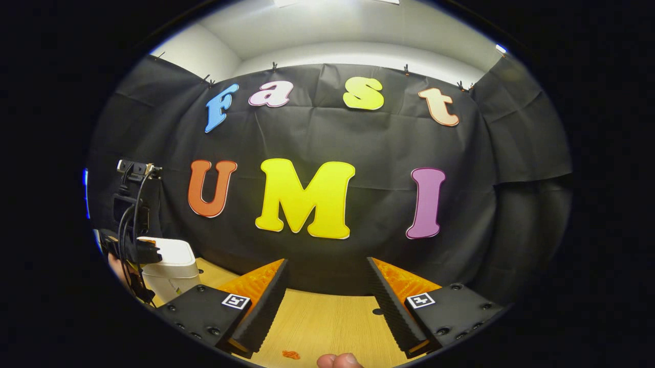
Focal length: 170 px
Q1. What's the depth of pixel (315, 151) in this frame in centimetres? Digits only.
A1. 59.5

Q2. What depth would a depth sensor at the camera report for pixel (386, 86) in centimetres? Digits only.
A2. 66.5

Q3. distance camera pixel (334, 295)
[centimetres] Digits only.
A3. 59.1

Q4. Pixel (315, 151) is how far from pixel (386, 86) in centimetres? Digits only.
A4. 58.4

Q5. Less than 100 cm from the camera: is that where pixel (404, 245) is?
A5. yep

Q6. What depth does the camera see pixel (377, 215) at in centimetres? Digits only.
A6. 53.7

Q7. Distance of pixel (316, 304) from the lens in centimetres? Digits only.
A7. 51.2

